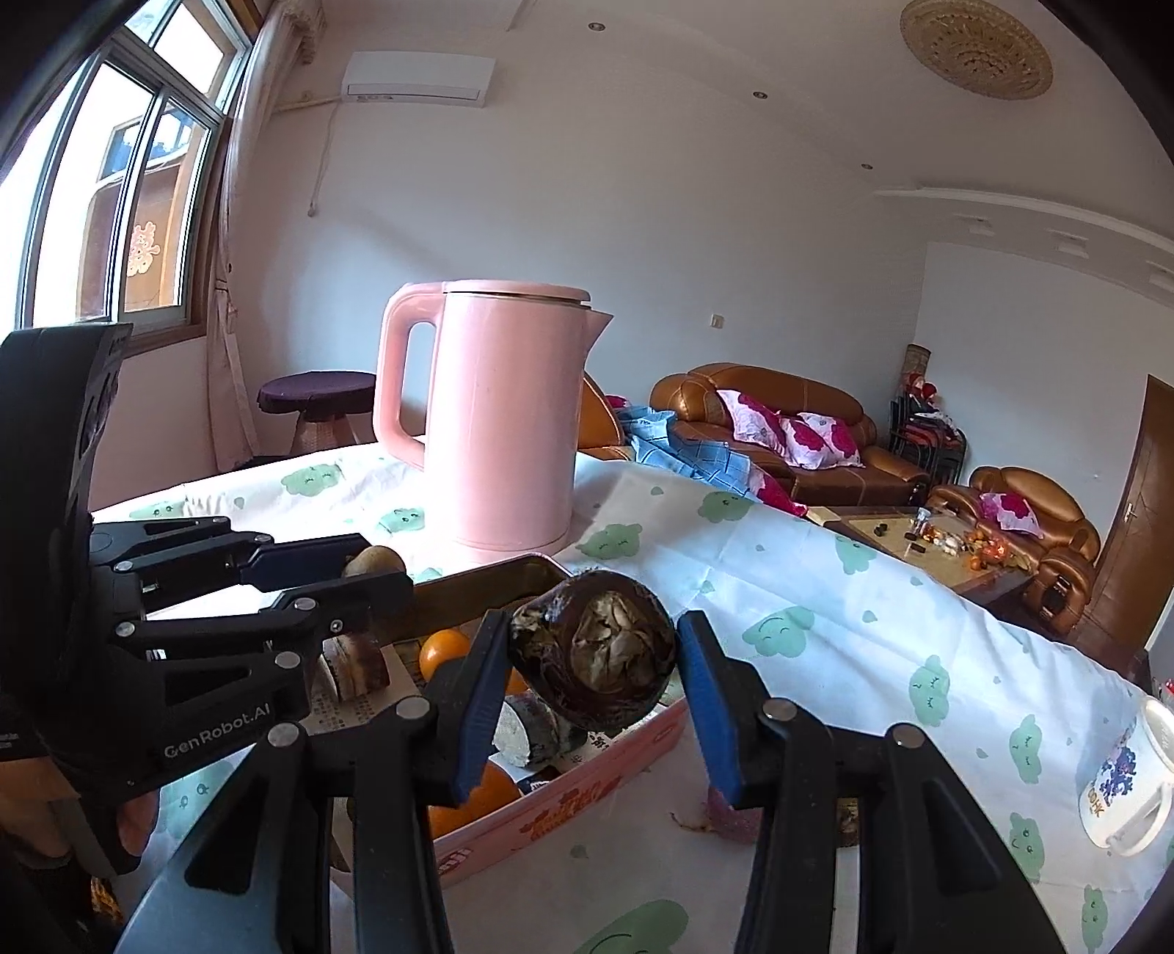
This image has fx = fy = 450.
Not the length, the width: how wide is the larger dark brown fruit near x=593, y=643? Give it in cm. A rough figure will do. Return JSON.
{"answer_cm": 4}
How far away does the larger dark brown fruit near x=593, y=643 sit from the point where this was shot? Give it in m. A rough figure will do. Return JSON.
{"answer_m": 0.11}
